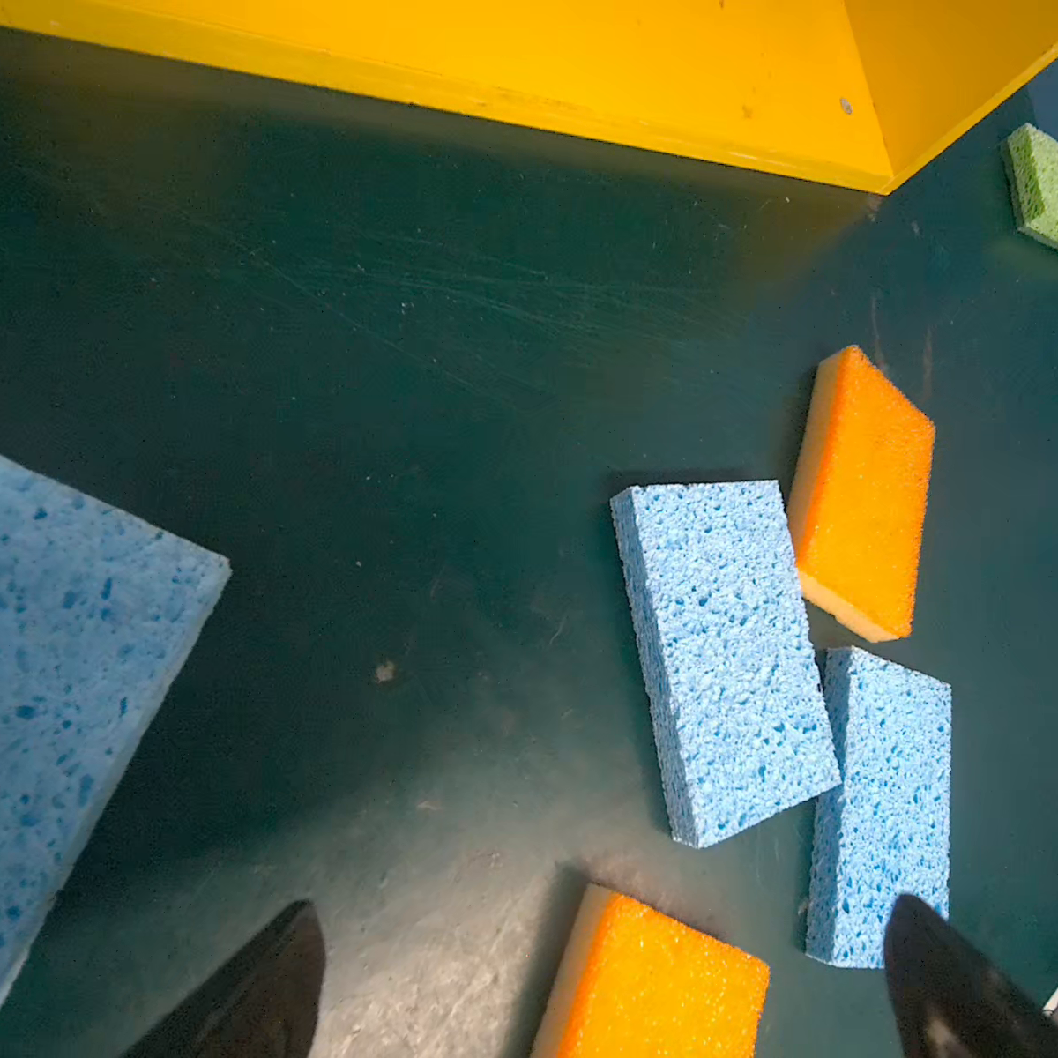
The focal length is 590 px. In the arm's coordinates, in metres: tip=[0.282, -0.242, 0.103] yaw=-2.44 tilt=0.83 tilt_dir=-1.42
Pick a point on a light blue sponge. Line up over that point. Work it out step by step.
Light blue sponge: pixel (882, 821)
Going straight down, the gripper lands at: (434, 833)
Error right in the image ≈ 0.185 m
Error up in the image ≈ -0.010 m (as if seen from straight overhead; perspective puts the point's pixel above the landing spot)
Image right, in the arm's axes = (cos(yaw), sin(yaw)) = (cos(-2.44), sin(-2.44)) = (-0.764, -0.645)
Image up, in the arm's axes = (-sin(yaw), cos(yaw)) = (0.645, -0.764)
Move = error right · image right + error up · image up = 0.185 · (-0.764, -0.645) + (-0.010) · (0.645, -0.764) = (-0.148, -0.112) m
Goal = tip + move = (0.282, -0.242) + (-0.148, -0.112) = (0.134, -0.354) m
Length of the move = √((-0.148)² + (-0.112)²) = 0.186 m
Lined up already (within 0.02 m)? 0.186 ≥ 0.02, so no
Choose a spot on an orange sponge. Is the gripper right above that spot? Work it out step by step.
Orange sponge: pixel (864, 465)
Going straight down, the gripper lands at: (434, 833)
Error right in the image ≈ 0.184 m
Error up in the image ≈ 0.135 m
Image right, in the arm's axes = (cos(yaw), sin(yaw)) = (cos(-2.44), sin(-2.44)) = (-0.764, -0.645)
Image up, in the arm's axes = (-sin(yaw), cos(yaw)) = (0.645, -0.764)
Move = error right · image right + error up · image up = 0.184 · (-0.764, -0.645) + 0.135 · (0.645, -0.764) = (-0.054, -0.222) m
Goal = tip + move = (0.282, -0.242) + (-0.054, -0.222) = (0.228, -0.464) m
Length of the move = √((-0.054)² + (-0.222)²) = 0.228 m
Lined up (within 0.02 m)? 0.228 ≥ 0.02, so no
